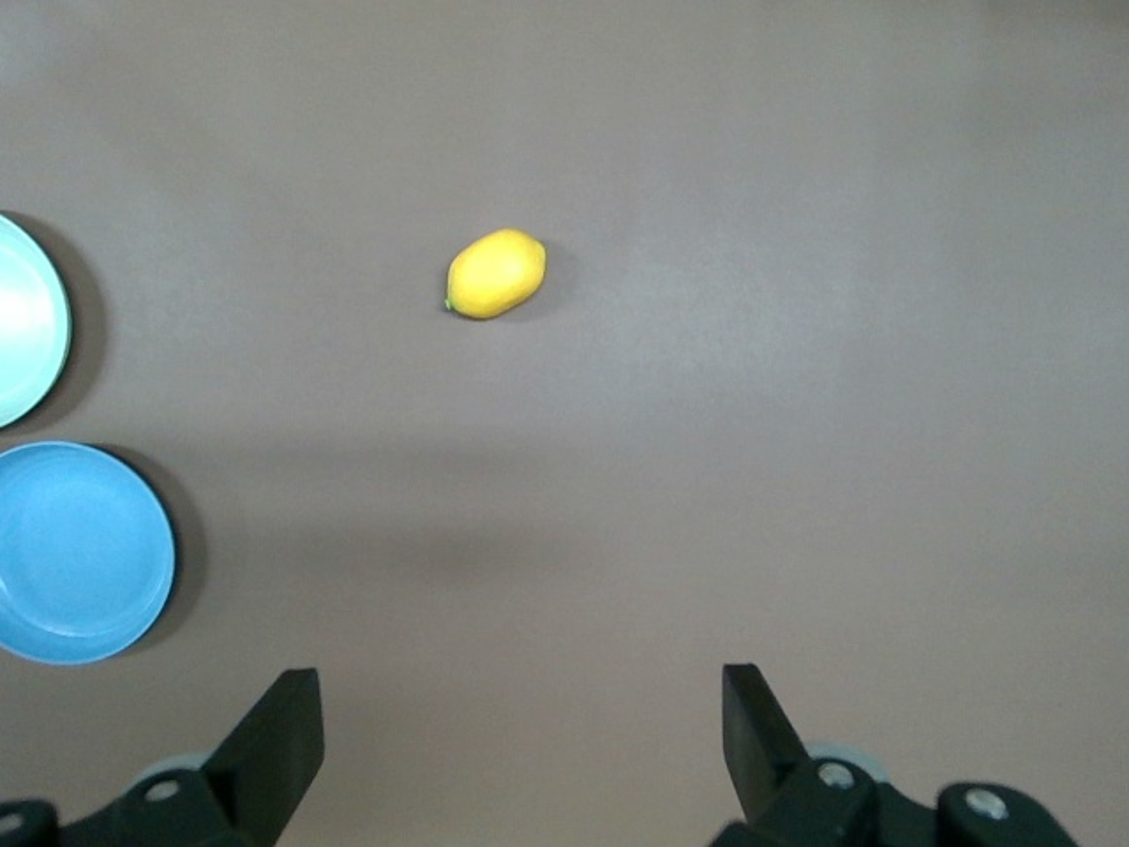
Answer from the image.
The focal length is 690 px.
Does the lemon have a width larger than 1 inch? Answer in JSON. Answer: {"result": true}
Whats the length of the lemon
Give it in inches. Answer in JSON. Answer: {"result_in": 3.5}
Camera distance of the blue plate located at (89, 551), in inches? Answer in JSON. Answer: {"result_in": 23.9}
